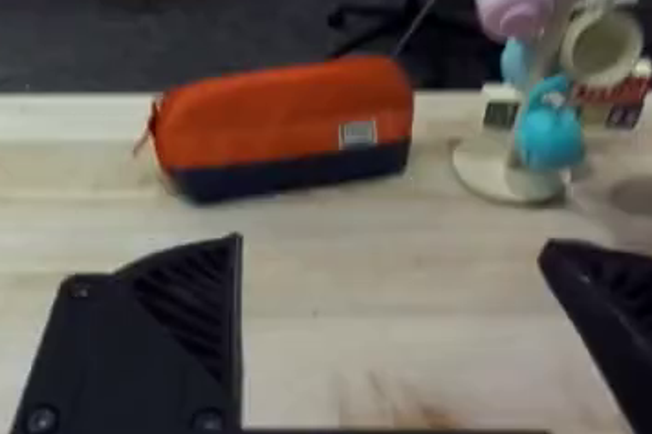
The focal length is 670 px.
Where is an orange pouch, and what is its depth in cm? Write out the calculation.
Pixel: (301, 125)
Edges: (155, 148), (412, 109)
Size in pixels = sqrt((412 - 155)^2 + (148 - 109)^2) = 260 px
Actual size: about 23.2 cm
Distance = focal length * actual size / size in pixels = 670 * 23.2 / 260 = 59.8 cm
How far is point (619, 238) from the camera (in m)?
0.54
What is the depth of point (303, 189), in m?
0.60
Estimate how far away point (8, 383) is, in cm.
44.3
